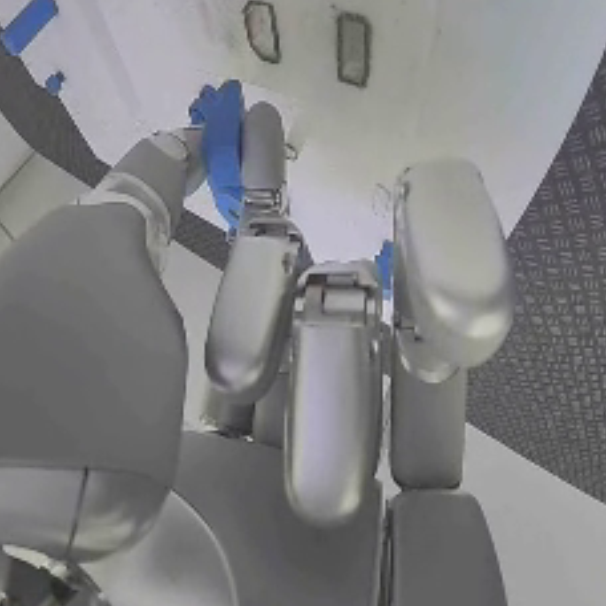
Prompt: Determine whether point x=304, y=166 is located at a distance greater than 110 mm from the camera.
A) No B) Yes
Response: B) Yes

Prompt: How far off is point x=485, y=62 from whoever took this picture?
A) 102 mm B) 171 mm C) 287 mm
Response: A) 102 mm

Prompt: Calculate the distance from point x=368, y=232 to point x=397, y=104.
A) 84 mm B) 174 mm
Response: A) 84 mm

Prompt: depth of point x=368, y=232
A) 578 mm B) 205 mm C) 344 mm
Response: B) 205 mm

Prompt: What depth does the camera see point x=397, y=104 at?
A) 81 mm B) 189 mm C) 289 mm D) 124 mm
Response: D) 124 mm

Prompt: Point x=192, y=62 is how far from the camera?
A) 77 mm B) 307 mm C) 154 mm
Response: C) 154 mm

